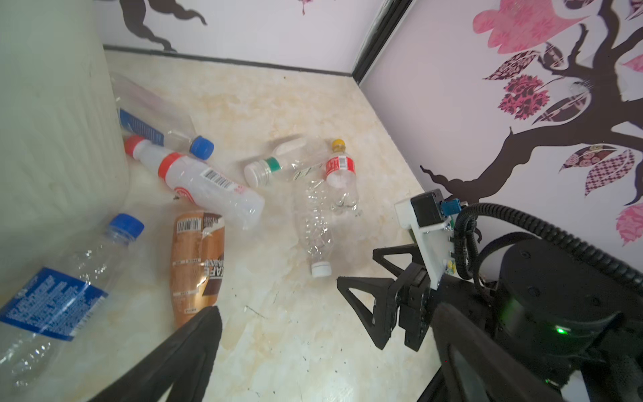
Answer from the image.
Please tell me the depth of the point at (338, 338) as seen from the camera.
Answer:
The camera is 0.342 meters from the point at (338, 338).
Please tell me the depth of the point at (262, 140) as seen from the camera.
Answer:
The camera is 0.453 meters from the point at (262, 140).
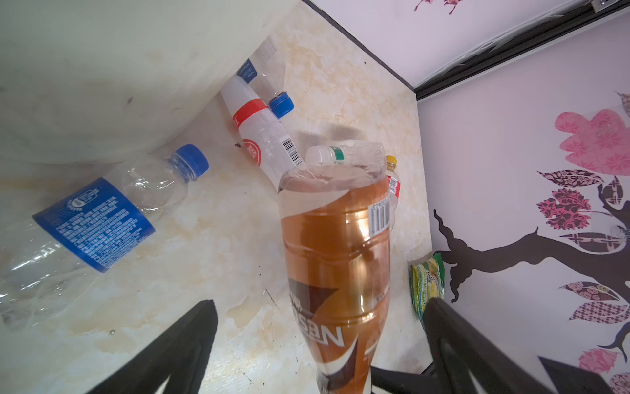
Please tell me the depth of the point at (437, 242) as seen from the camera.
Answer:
The camera is 0.688 meters from the point at (437, 242).
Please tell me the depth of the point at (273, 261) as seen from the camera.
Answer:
The camera is 0.297 meters from the point at (273, 261).
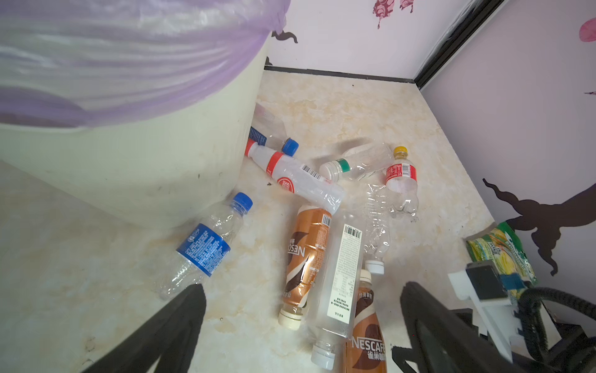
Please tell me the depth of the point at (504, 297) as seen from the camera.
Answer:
The camera is 0.216 meters from the point at (504, 297).
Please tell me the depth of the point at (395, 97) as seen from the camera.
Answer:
The camera is 0.642 meters from the point at (395, 97).
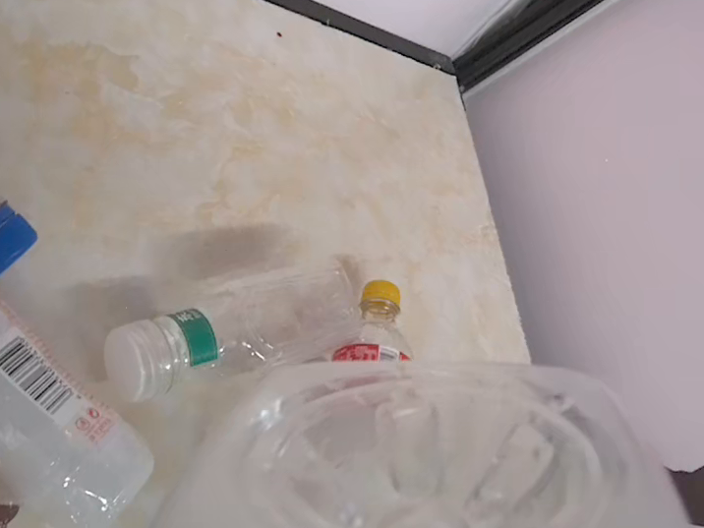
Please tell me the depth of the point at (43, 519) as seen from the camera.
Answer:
The camera is 0.301 meters from the point at (43, 519).
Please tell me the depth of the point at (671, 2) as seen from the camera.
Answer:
The camera is 0.672 meters from the point at (671, 2).
